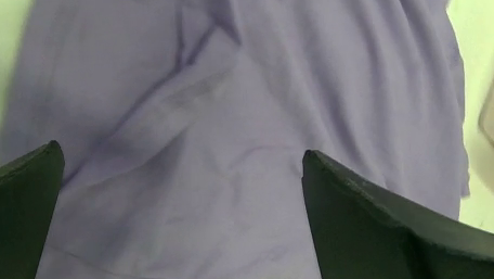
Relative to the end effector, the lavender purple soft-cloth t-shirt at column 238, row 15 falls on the right.
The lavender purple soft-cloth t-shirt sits 24.6 cm from the camera.
